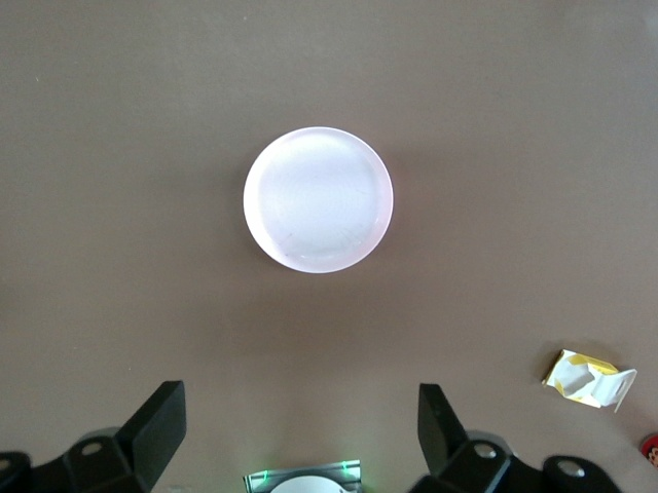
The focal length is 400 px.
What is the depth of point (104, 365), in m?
0.566
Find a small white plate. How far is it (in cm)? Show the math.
Pixel: (319, 190)
Edge pixels: (244, 200), (392, 200)
Size in the image = 392 - 244 = 148 px
Physical size: about 18.4 cm
Distance = focal length * physical size / size in the image = 400 * 18.4 / 148 = 49.7 cm
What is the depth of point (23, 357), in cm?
55.3
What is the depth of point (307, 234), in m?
0.521
